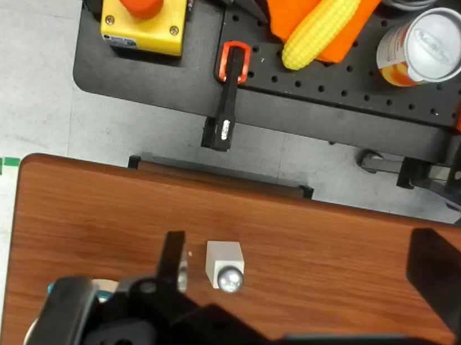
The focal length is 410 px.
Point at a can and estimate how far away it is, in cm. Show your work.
Pixel: (425, 48)
Opposite edges: (411, 21), (441, 81)
Size in pixels = sqrt((441 - 411)^2 + (81 - 21)^2) = 67 px
Actual size: about 6.2 cm
Distance from the camera = focal length * actual size / size in pixels = 410 * 6.2 / 67 = 37.9 cm
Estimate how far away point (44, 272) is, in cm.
44.3
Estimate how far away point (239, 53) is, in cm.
40.6
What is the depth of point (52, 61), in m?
1.081
